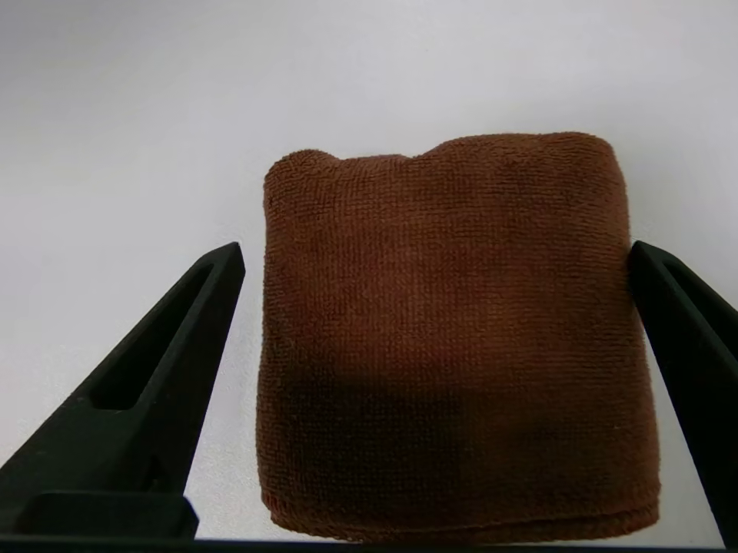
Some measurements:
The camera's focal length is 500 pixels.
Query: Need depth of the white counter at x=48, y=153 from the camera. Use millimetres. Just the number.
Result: 188
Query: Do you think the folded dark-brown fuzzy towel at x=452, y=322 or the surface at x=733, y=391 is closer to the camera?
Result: surface at x=733, y=391
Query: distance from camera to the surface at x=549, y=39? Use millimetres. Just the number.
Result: 192
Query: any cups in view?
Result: No, no cups.
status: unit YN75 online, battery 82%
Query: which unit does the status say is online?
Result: YN75
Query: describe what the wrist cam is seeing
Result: A folded brown terry-like cloth is lying on a plain white surface. Black gripper fingers come in from the left and right edges, one on each side of the cloth. Nothing else is on the surface in view.
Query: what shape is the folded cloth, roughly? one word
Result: Square
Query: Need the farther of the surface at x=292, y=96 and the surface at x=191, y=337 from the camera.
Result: surface at x=292, y=96
